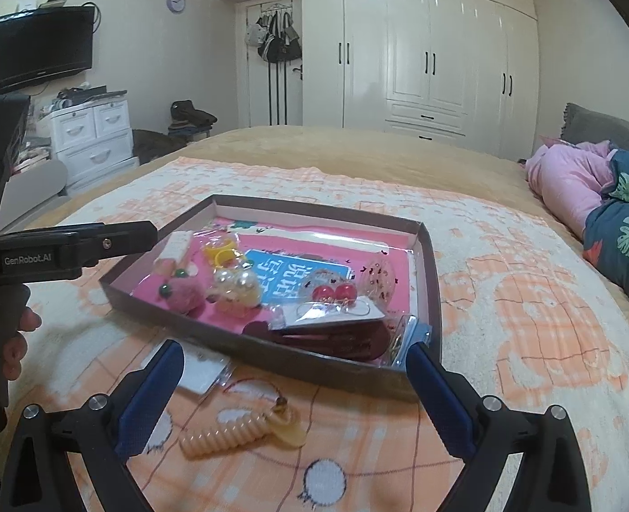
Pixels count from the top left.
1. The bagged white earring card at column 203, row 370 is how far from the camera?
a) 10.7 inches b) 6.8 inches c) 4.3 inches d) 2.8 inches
b
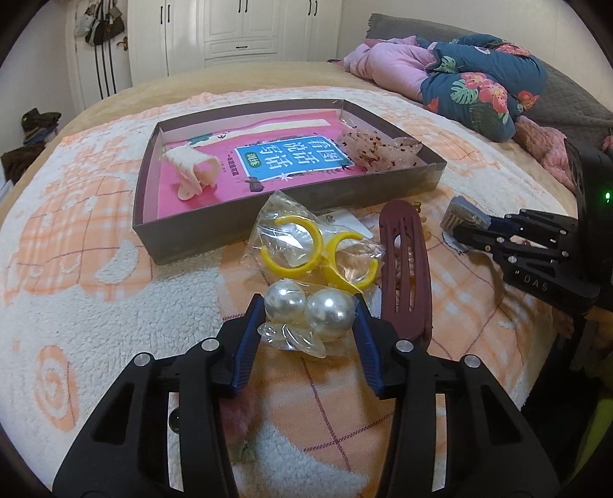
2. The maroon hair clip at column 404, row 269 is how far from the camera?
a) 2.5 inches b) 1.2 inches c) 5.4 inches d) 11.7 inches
c
